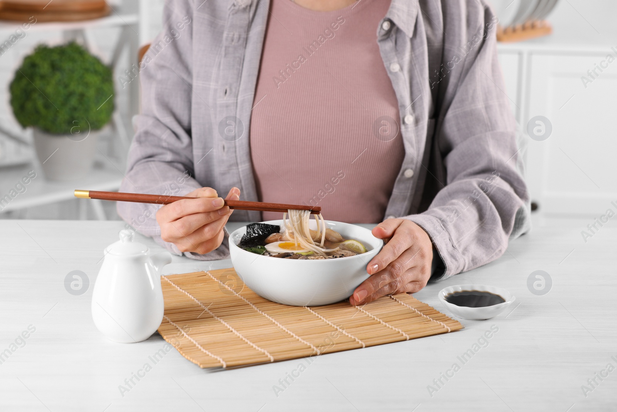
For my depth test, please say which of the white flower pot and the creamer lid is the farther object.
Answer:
The white flower pot
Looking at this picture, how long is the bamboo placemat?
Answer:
28.1 cm
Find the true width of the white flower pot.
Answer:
9.9 cm
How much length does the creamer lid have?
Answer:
3.7 cm
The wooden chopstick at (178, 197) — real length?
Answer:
24.2 cm
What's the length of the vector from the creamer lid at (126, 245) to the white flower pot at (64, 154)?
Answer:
122.2 cm
